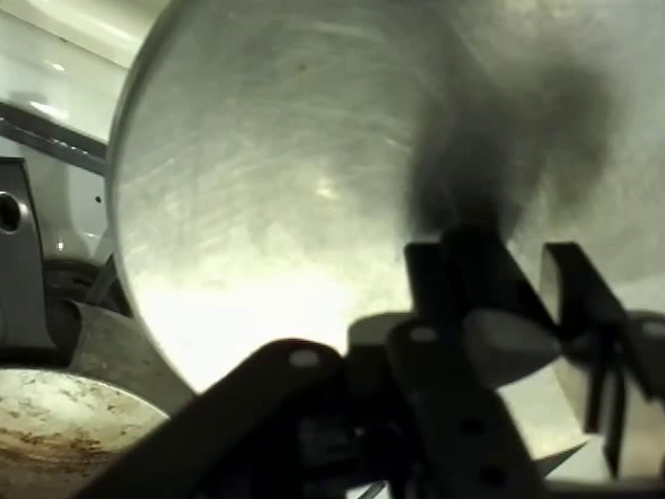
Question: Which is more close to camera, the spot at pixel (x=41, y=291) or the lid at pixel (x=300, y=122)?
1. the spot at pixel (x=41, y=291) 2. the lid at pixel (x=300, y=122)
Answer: 2.

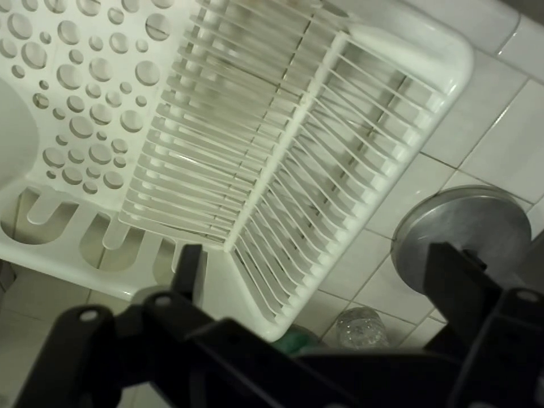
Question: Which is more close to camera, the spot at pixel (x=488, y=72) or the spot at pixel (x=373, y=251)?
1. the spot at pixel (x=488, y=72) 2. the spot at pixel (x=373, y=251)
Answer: 1.

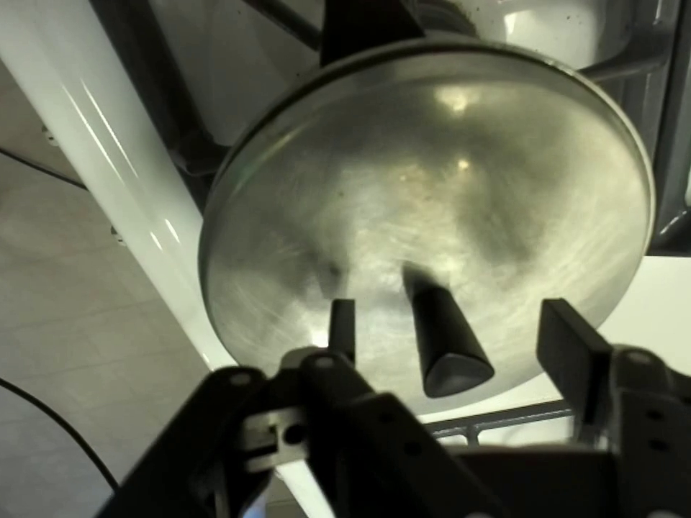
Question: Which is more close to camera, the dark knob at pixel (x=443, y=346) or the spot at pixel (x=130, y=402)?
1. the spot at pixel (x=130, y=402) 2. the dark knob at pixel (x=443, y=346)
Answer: 2.

